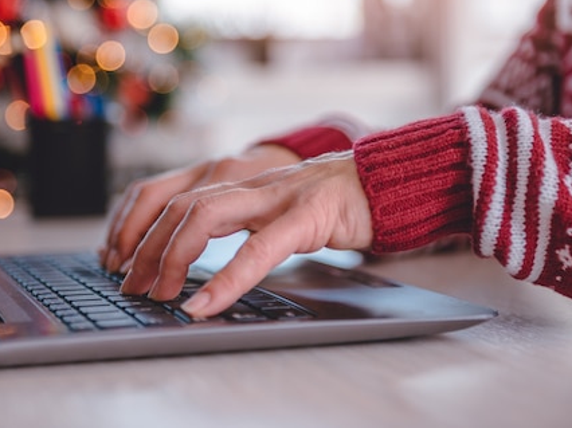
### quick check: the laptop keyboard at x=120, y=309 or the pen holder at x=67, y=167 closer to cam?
laptop keyboard

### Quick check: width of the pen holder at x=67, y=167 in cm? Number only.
7.5

